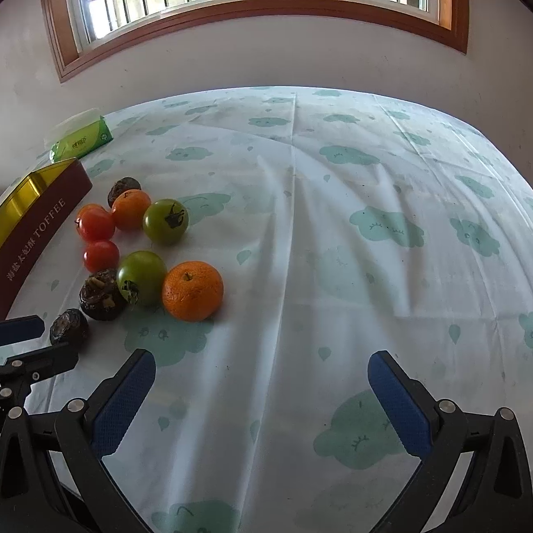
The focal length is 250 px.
> How wide should I open the fingers to get around the orange at (192, 289)?
A: 3.7 centimetres
B: 10.0 centimetres
C: 2.3 centimetres
D: 6.1 centimetres
A: 3.7 centimetres
> How far off is the green tomato at (167, 217) from whoever took this picture?
A: 9.0 centimetres
B: 17.6 centimetres
C: 67.8 centimetres
D: 34.6 centimetres
B: 17.6 centimetres
> How far is the green tomato at (167, 217) to the dark fruit at (101, 300)?
A: 7.8 centimetres
B: 16.5 centimetres
A: 7.8 centimetres
